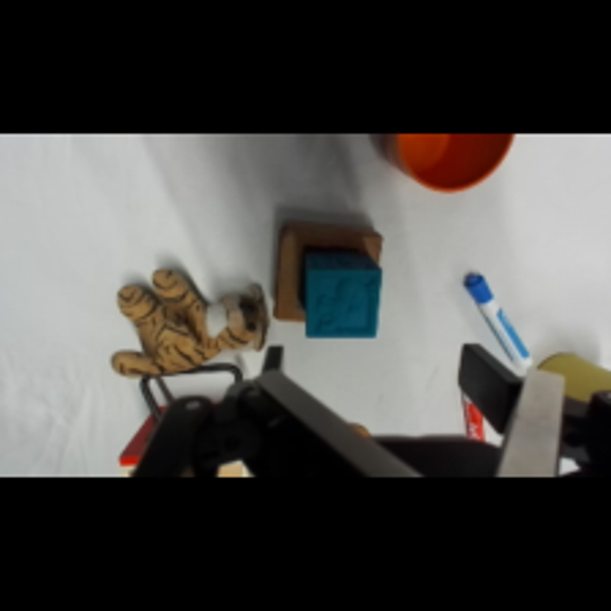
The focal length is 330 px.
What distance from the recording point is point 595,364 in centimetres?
37.5

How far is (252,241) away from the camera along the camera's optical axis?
1.044 feet

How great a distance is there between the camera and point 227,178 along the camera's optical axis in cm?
29.8

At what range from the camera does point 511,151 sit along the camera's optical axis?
29.4cm

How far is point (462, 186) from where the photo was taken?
0.754ft

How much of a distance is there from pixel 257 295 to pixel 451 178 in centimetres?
19.4

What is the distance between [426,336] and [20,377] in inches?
17.74

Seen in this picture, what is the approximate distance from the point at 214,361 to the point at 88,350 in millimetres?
134

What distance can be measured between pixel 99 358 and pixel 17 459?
191mm

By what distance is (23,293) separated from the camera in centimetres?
33.1

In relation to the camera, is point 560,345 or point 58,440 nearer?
point 560,345

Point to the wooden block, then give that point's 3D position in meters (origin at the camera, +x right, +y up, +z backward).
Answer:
(290, 265), at (-0.014, 0.038, -0.289)

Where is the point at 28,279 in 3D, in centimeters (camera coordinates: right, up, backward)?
(-27.5, 3.0, -32.6)

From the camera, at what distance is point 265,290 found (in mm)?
336

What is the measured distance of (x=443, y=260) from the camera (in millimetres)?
329

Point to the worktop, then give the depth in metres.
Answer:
(83,233), 0.312 metres

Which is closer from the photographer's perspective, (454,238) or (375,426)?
(454,238)

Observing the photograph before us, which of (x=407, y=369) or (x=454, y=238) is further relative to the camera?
(x=407, y=369)

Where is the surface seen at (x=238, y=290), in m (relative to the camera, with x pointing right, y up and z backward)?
(-0.069, 0.019, -0.336)
